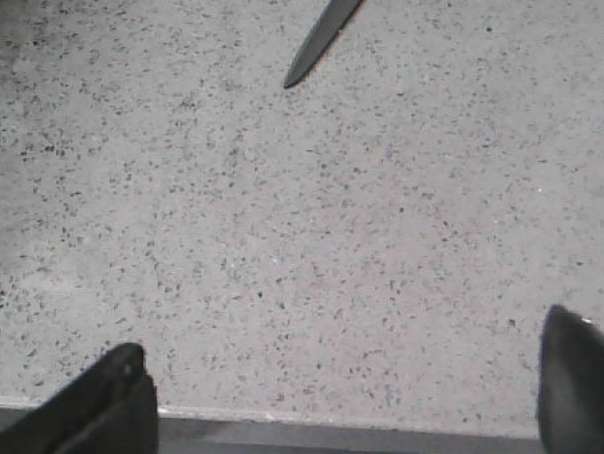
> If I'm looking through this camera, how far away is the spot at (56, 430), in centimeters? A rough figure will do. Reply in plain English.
The distance between the lens and the spot at (56, 430) is 9 centimeters.
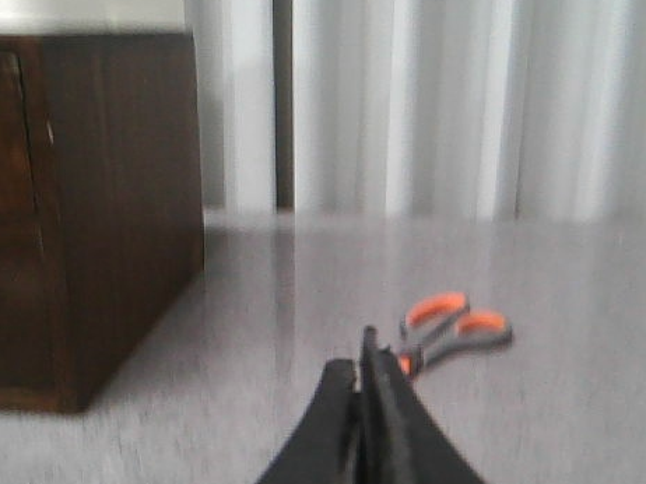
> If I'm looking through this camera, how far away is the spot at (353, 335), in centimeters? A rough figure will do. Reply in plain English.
The distance between the lens and the spot at (353, 335) is 52 centimeters.
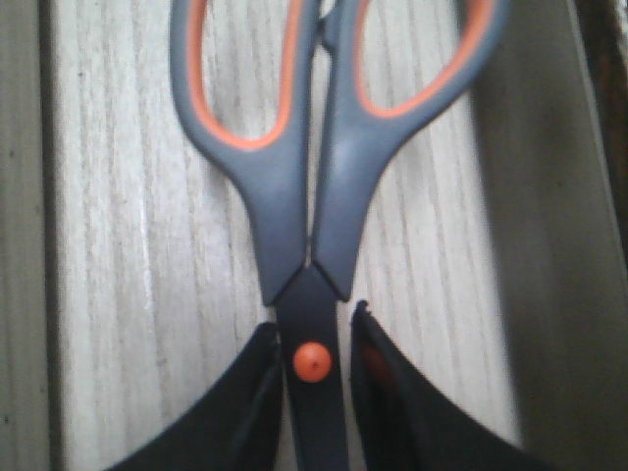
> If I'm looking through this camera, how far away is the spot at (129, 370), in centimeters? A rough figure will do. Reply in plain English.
The distance between the lens and the spot at (129, 370) is 15 centimeters.
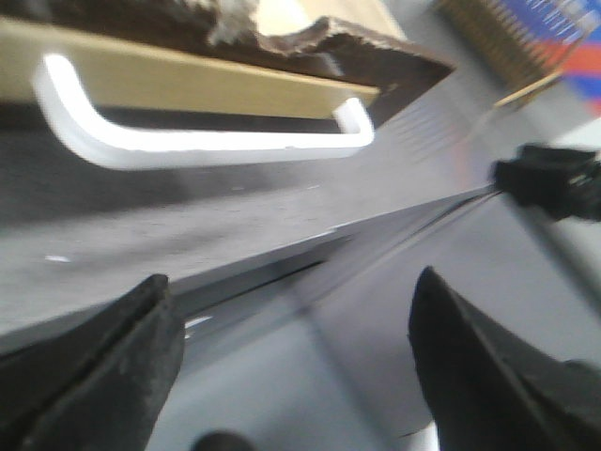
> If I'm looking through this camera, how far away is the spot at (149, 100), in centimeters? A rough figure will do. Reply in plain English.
The distance between the lens and the spot at (149, 100) is 16 centimeters.
